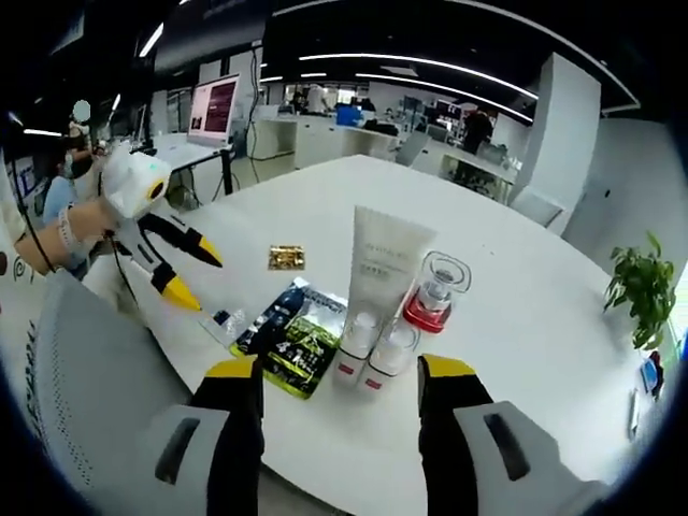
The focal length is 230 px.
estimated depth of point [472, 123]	112.5 inches.
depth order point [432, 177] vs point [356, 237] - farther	Point [432, 177].
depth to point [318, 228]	19.4 inches.
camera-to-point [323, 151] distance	101.6 inches.
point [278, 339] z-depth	10.6 inches.
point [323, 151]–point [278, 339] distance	107.3 inches.
